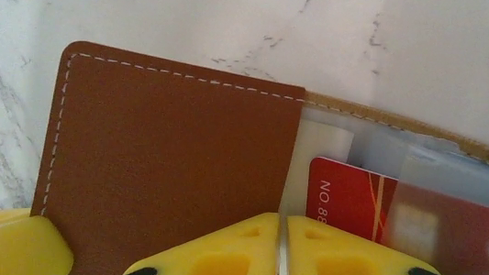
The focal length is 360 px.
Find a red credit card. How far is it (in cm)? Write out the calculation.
Pixel: (349, 198)
Edges: (308, 186), (387, 211)
Span in the image = √((387 − 308)² + (211 − 186)²) = 83 px
True span ≈ 2.0 cm
Depth = focal length × true span / span in the image = 360 × 2.0 / 83 = 8.7 cm
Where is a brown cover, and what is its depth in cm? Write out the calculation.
Pixel: (165, 150)
Edges: (40, 170), (253, 215)
Span in the image = √((253 − 40)² + (215 − 170)²) = 218 px
True span ≈ 5.1 cm
Depth = focal length × true span / span in the image = 360 × 5.1 / 218 = 8.4 cm
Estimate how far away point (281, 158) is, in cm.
8.8
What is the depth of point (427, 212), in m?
0.073
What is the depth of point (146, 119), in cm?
8.4
